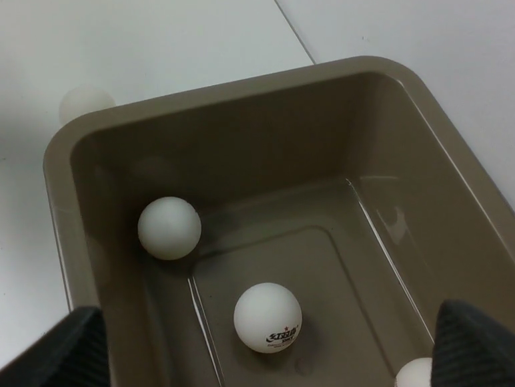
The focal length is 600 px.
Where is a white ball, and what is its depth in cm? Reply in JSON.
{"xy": [268, 313], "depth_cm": 33.1}
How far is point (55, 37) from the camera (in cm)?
50.0
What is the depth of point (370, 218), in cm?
41.7
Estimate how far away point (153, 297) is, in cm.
37.4
